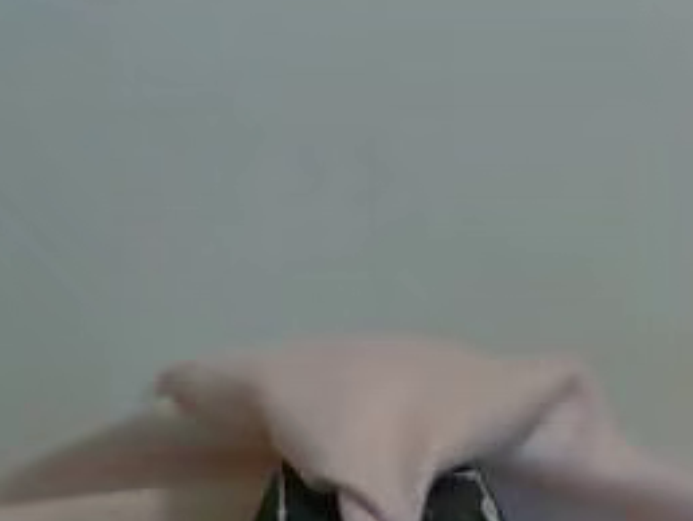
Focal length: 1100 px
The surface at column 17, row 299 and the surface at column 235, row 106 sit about 0.222 m from each other.
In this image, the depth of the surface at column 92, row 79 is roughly 0.817 m.
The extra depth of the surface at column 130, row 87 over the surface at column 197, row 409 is 0.715 m.
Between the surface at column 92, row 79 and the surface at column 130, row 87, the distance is 0.029 m.
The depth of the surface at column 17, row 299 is 0.822 m.
